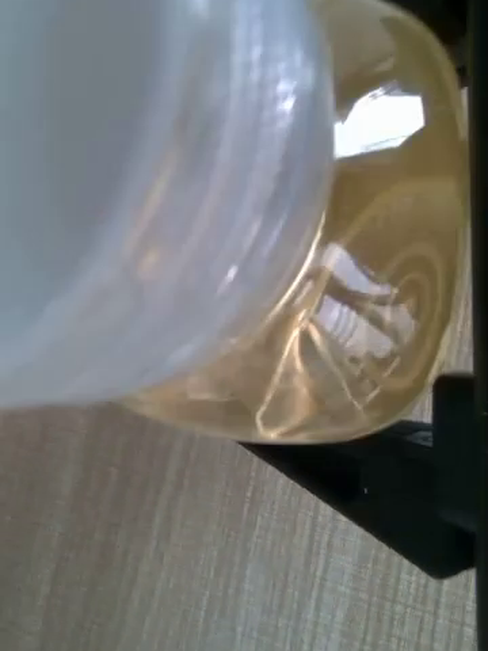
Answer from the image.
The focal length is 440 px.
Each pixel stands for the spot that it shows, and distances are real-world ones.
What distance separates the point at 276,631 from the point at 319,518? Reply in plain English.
I get 4.5 centimeters.

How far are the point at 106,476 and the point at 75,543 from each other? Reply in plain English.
roughly 3.2 centimeters

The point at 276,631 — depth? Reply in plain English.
Maybe 17.1 centimeters.

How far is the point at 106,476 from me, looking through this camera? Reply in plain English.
20.2 centimeters, roughly.

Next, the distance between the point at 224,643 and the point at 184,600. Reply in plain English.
Approximately 2.2 centimeters.

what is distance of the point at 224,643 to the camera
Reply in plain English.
I'd say 17.5 centimeters.

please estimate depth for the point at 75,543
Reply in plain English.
About 19.9 centimeters from the camera.

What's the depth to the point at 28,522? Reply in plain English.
Roughly 20.7 centimeters.

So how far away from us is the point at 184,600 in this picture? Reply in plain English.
That's 18.2 centimeters.

